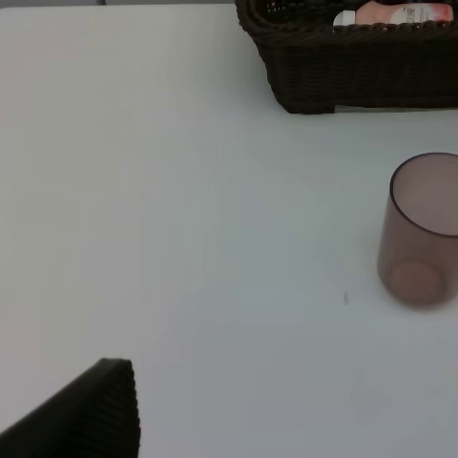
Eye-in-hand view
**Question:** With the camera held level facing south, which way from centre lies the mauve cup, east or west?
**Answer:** West

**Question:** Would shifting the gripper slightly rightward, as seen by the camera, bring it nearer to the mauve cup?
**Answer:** Yes

